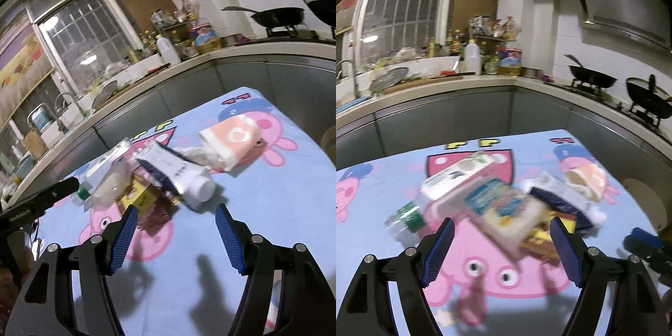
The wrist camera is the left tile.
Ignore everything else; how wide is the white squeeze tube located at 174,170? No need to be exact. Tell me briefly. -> About 49mm, judging by the image.
